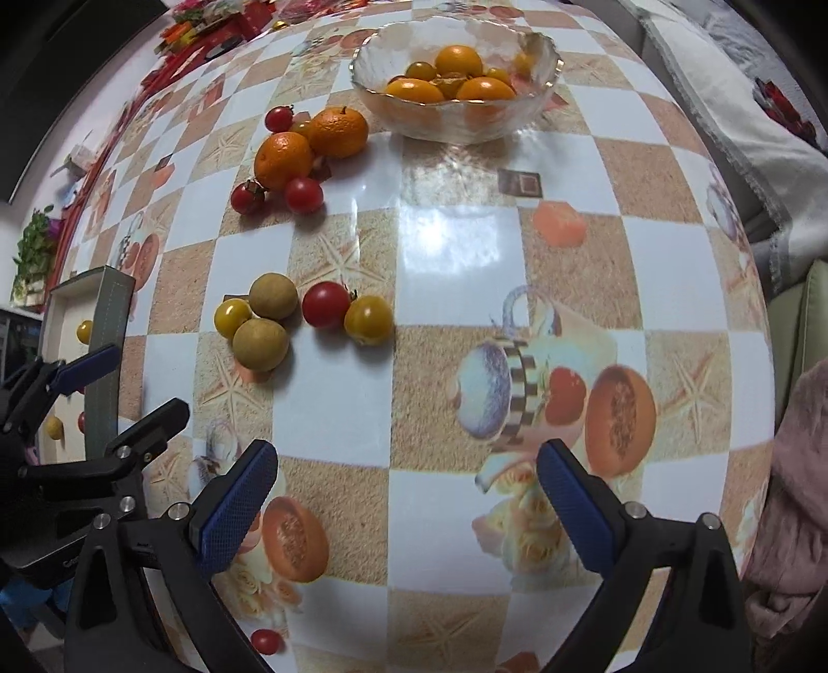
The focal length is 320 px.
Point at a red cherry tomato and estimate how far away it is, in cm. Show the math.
Location: (326, 302)
Edges: (316, 327), (334, 282)
Size in pixels = √((334 - 316)² + (327 - 282)²) = 48 px
Real size ≈ 2.1 cm
Distance from the camera = focal length · real size / size in pixels = 320 · 2.1 / 48 = 14.0 cm
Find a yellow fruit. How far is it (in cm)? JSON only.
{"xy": [409, 89], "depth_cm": 13.2}
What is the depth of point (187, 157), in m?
0.206
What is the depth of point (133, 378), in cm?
17.6
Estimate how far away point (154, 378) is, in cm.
17.1
